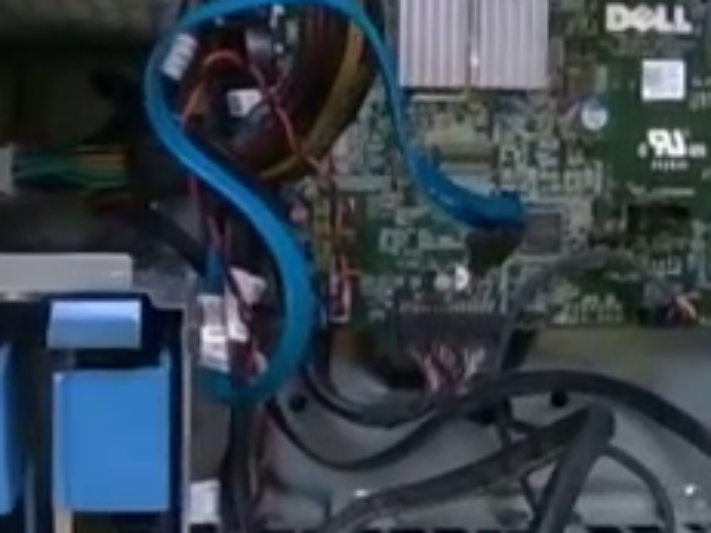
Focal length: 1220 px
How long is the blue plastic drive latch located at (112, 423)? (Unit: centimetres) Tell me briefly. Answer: About 3.9 cm.
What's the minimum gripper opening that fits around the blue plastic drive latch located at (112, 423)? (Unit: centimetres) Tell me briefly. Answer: Best guess: 2.2 cm.
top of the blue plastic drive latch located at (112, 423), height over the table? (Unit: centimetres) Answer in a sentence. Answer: It reaches 15.4 cm.
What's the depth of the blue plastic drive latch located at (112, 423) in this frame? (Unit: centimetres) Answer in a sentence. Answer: The blue plastic drive latch located at (112, 423) sits about 22.1 cm away.
